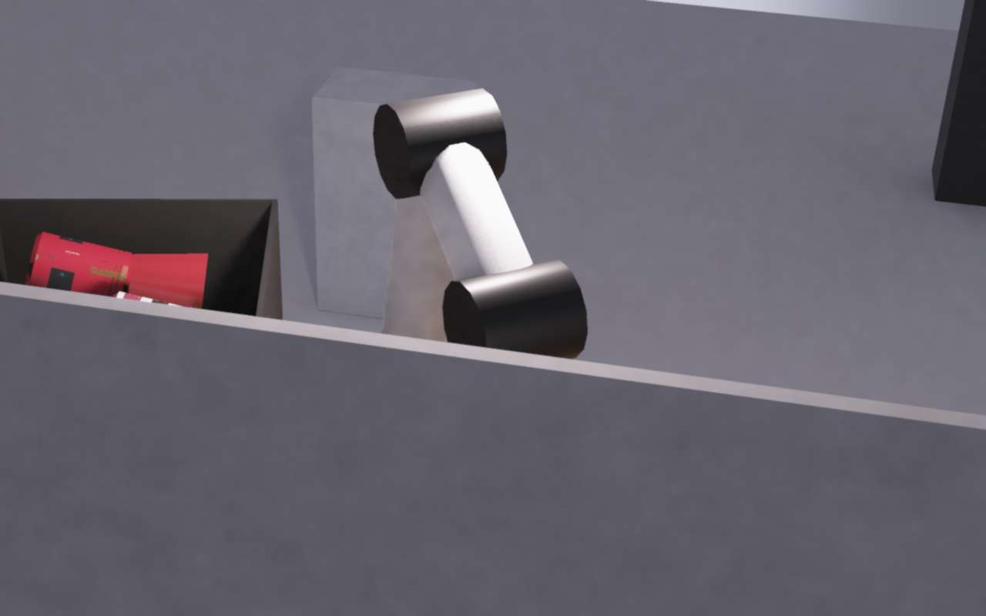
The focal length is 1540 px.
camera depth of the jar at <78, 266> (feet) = 6.8
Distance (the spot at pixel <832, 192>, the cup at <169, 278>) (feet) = 10.5
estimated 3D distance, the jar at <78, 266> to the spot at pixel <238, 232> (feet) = 0.8
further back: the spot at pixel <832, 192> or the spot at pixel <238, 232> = spot at pixel <832, 192>
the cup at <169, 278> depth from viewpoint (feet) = 6.6
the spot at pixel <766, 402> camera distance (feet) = 4.0
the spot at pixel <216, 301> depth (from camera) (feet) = 7.4
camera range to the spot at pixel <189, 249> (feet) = 7.3
